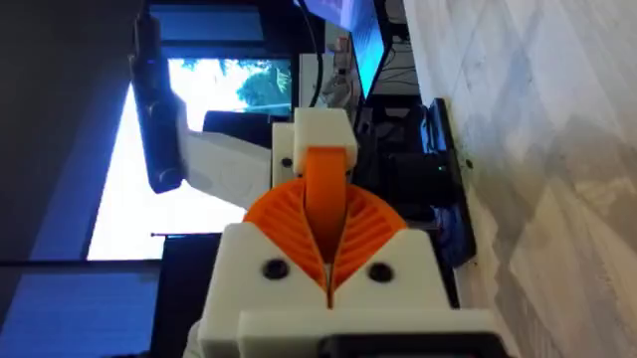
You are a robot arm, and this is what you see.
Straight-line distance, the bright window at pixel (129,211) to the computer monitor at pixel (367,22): 224.7 cm.
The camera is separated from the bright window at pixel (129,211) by 252.3 cm.
